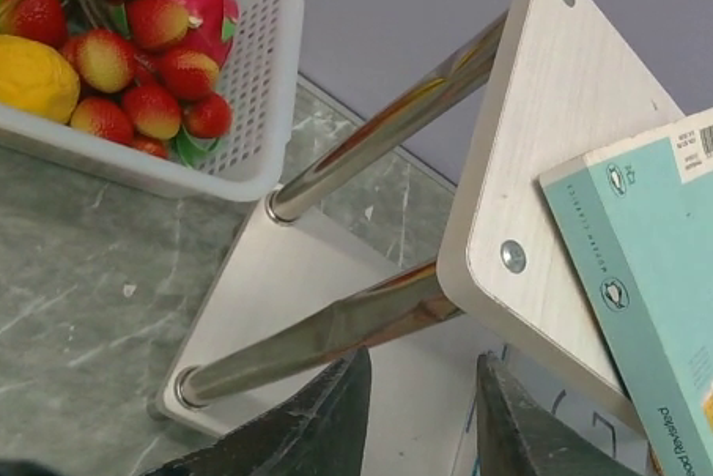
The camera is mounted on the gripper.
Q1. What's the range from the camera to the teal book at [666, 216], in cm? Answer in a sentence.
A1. The camera is separated from the teal book by 23.9 cm.

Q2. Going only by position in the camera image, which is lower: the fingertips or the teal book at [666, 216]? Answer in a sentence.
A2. In the camera image, the fingertips appear lower than the teal book at [666, 216].

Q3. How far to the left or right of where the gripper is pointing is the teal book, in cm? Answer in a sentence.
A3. Seen from the wrist camera, the teal book is offset from the fingertips by 9.0 cm to the right.

